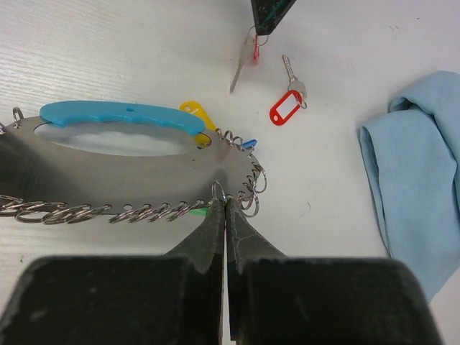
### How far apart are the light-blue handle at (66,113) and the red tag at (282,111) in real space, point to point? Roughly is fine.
around 20 cm

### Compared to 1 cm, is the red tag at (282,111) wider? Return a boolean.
true

